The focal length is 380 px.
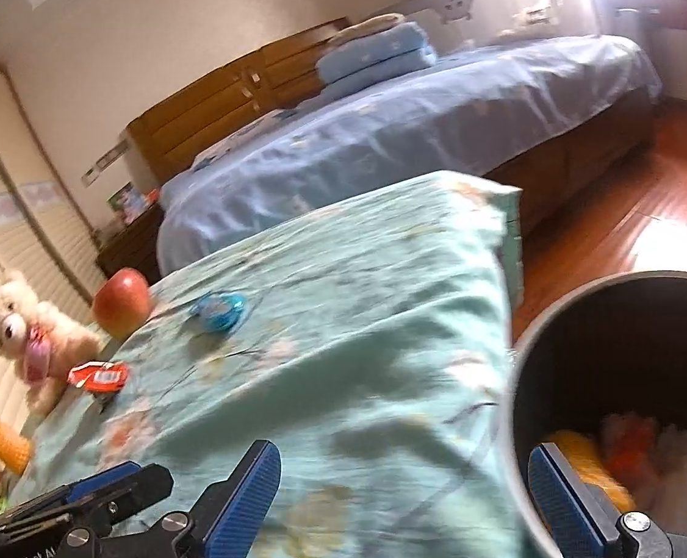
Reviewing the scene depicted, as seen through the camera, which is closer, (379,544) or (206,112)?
(379,544)

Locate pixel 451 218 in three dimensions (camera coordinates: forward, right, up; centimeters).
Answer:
(29.3, 8.5, 5.1)

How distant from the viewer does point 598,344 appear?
195 millimetres

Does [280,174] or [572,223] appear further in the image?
[572,223]

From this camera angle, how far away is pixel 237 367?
0.263 meters

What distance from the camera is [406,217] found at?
0.324m

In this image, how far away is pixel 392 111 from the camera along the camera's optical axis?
68.3 centimetres

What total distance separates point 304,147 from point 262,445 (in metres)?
0.618

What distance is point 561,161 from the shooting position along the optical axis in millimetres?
902

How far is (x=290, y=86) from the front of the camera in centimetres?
245.5

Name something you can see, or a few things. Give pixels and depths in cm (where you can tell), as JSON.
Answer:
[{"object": "blue-covered bed", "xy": [394, 127], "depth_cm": 66.6}, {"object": "apple", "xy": [122, 302], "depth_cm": 42.9}, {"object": "blue wrapper", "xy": [220, 310], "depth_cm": 32.0}, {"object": "teddy bear", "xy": [28, 335]}, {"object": "red wrapper", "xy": [98, 377], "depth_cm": 32.3}]

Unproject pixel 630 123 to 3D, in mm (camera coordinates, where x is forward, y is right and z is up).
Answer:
(1023, 1021, 652)

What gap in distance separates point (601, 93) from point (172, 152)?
2.354 meters

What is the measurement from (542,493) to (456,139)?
2.413ft

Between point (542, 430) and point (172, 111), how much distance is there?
8.782 ft

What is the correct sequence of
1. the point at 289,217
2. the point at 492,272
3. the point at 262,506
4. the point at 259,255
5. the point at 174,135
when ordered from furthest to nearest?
the point at 174,135
the point at 289,217
the point at 259,255
the point at 492,272
the point at 262,506

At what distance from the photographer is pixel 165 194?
1.874m

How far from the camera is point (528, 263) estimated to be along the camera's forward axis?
922mm
